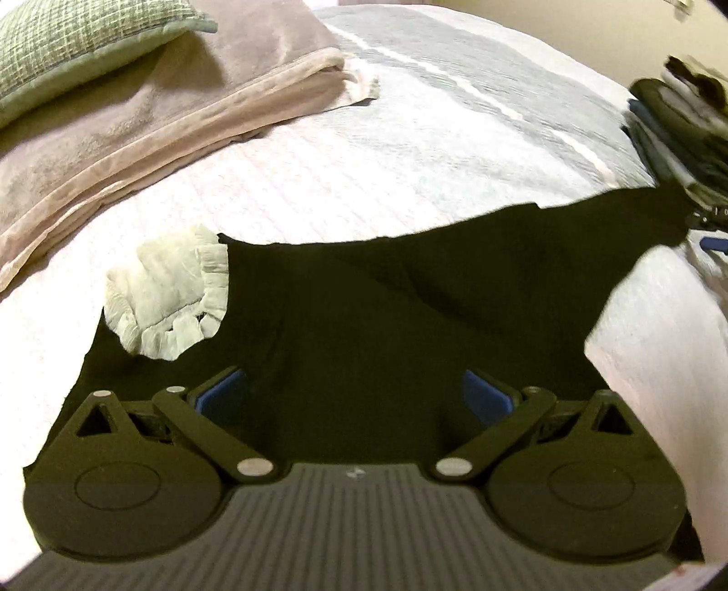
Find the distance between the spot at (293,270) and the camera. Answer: ~21.8 cm
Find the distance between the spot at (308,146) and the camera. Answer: ~32.3 cm
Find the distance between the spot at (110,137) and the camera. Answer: ~25.7 cm
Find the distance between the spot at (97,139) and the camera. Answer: ~24.8 cm
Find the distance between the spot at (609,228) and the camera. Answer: ~25.4 cm
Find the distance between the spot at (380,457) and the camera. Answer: ~16.0 cm
